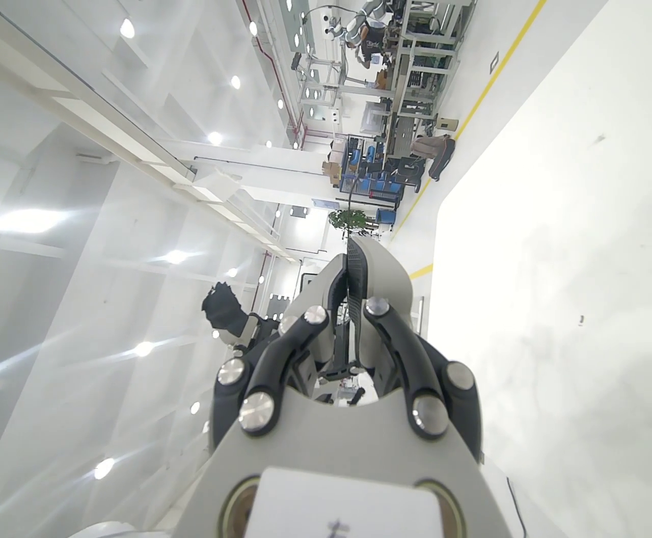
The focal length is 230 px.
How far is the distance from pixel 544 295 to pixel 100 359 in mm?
6035

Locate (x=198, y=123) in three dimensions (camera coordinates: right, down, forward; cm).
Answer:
(-336.6, -293.8, 518.7)

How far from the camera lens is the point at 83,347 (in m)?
3.682

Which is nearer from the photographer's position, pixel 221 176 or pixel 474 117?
pixel 474 117

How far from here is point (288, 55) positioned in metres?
6.310

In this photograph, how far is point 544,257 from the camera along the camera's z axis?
0.308 meters

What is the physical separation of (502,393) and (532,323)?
0.390ft

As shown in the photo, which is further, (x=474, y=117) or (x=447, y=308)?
(x=474, y=117)

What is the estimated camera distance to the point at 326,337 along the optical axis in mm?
84

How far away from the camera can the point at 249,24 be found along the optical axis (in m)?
5.705

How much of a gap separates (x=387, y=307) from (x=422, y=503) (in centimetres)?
4.9

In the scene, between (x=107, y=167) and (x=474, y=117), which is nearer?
(x=474, y=117)

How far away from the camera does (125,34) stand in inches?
149.96

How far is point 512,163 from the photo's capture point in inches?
16.33

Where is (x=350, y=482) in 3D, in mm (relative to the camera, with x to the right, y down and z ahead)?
(1, 49, 48)

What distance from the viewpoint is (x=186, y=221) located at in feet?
18.061

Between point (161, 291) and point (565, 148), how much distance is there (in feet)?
20.889
